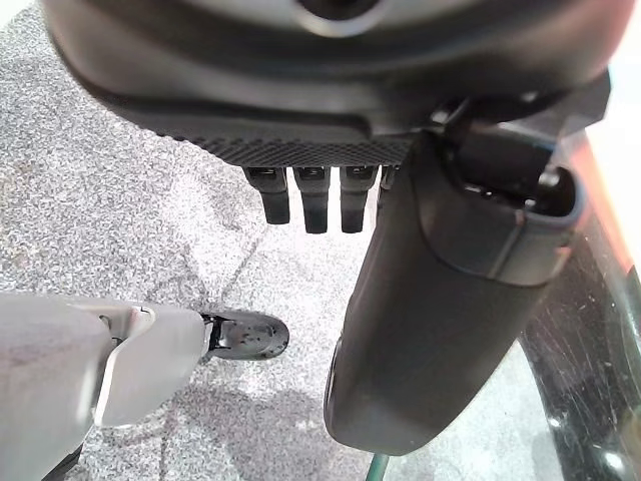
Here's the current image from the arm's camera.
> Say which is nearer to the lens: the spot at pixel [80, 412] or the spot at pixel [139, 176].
spot at pixel [80, 412]
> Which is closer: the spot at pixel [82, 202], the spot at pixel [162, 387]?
spot at pixel [162, 387]
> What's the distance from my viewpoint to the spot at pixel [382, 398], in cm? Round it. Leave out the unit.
7
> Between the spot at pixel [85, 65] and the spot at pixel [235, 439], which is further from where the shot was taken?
spot at pixel [235, 439]
